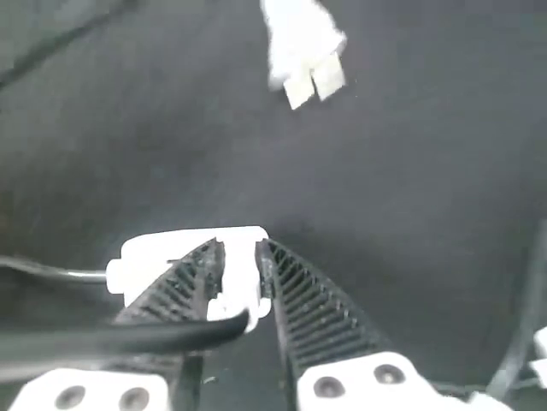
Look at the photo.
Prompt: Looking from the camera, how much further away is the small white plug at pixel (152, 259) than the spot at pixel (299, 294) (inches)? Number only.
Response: 1.5

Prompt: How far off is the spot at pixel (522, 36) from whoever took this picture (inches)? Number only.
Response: 6.9

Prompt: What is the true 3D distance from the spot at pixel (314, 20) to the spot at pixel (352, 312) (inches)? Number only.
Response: 5.1

